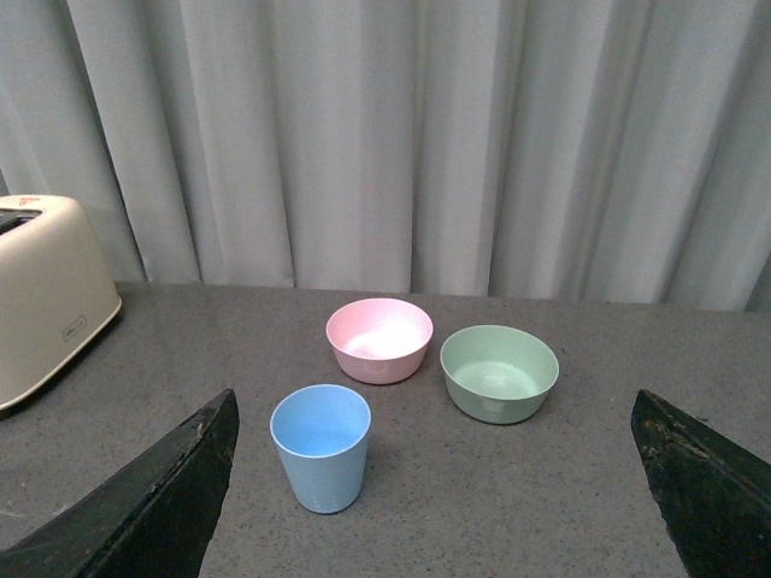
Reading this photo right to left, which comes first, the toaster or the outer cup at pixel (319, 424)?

the outer cup

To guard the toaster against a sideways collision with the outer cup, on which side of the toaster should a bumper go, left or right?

right

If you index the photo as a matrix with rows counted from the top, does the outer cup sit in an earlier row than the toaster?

no

